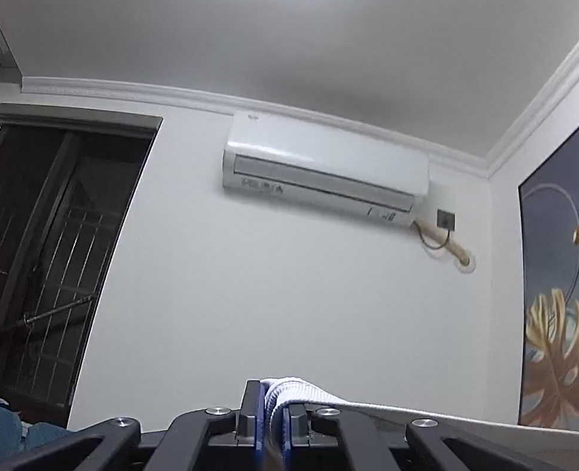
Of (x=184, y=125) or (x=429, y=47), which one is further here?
(x=184, y=125)

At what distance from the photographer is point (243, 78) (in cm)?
186.3

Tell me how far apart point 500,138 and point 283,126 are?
0.986m

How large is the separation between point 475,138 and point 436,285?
2.356 ft

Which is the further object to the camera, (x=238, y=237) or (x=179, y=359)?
(x=238, y=237)

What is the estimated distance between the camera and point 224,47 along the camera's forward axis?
1.693 m

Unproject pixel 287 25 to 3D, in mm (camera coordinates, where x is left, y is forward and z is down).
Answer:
(2, 1528, -783)

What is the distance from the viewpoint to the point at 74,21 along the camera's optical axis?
5.196 ft

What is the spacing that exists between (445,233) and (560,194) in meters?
0.608

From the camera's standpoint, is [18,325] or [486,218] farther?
[486,218]

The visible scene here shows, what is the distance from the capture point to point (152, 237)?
1.730 metres

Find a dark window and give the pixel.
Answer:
(31, 264)

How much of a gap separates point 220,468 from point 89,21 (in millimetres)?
1964

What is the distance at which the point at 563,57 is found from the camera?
130.1 centimetres

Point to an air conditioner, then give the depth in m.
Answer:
(327, 174), 1.708 m

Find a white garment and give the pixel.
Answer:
(479,428)

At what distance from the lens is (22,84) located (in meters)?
2.036

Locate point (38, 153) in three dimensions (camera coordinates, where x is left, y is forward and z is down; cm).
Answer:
(125.4, 196.5, -44.6)

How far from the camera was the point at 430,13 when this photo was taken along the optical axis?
1.326 meters

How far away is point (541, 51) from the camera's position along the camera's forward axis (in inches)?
51.87
